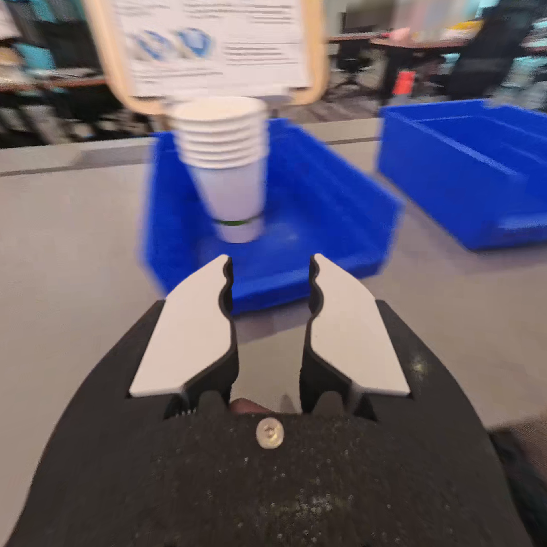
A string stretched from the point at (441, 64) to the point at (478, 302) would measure 124.1in.
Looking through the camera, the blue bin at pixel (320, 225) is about 13.1in away.
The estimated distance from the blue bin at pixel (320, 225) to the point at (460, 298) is 7.4in.
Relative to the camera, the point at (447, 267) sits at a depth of 11.1in.
